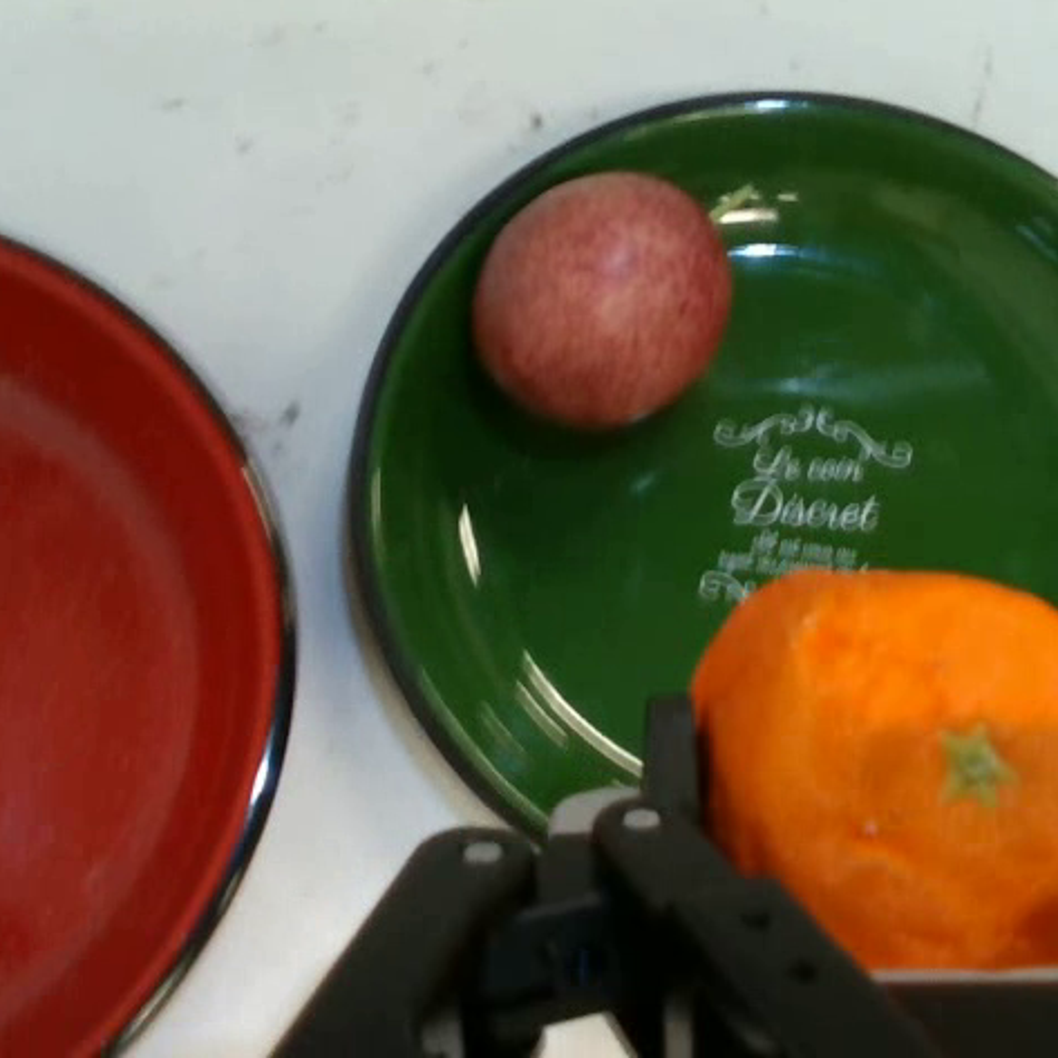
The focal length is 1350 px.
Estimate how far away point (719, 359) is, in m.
0.379
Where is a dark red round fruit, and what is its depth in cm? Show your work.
Position in the image: (600, 296)
Endpoints: (473, 300), (730, 300)
Size in pixels = 730 − 473 = 257 px
Physical size ≈ 6.4 cm
Distance = focal length × physical size / size in pixels = 1350 × 6.4 / 257 = 33.6 cm
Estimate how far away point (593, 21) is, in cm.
41.3
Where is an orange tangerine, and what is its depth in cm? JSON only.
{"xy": [911, 766], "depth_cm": 14.9}
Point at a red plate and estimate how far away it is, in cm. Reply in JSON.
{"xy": [57, 654], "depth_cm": 34.0}
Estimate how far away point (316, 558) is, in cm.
35.6
